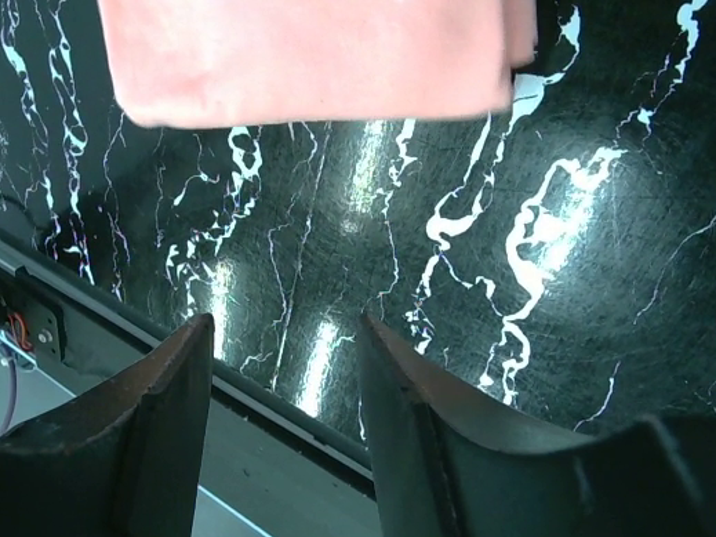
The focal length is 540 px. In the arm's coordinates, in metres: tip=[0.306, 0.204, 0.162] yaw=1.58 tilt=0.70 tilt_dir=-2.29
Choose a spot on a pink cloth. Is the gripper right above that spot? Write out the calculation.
Pink cloth: pixel (243, 20)
Going straight down, the gripper lands at: (451, 182)
Gap right in the picture ≈ -0.103 m
Gap up in the picture ≈ 0.075 m
Picture right, in the arm's axes = (cos(yaw), sin(yaw)) = (cos(1.58), sin(1.58)) = (-0.009, 1.000)
Picture up, in the arm's axes = (-sin(yaw), cos(yaw)) = (-1.000, -0.009)
Move = gap right × picture right + gap up × picture up = -0.103 × (-0.009, 1.000) + 0.075 × (-1.000, -0.009) = (-0.074, -0.104) m
Goal = tip + move = (0.306, 0.204) + (-0.074, -0.104) = (0.232, 0.100) m
Length of the move = √((-0.074)² + (-0.104)²) = 0.128 m
Lined up (within 0.02 m)? 0.128 ≥ 0.02, so no
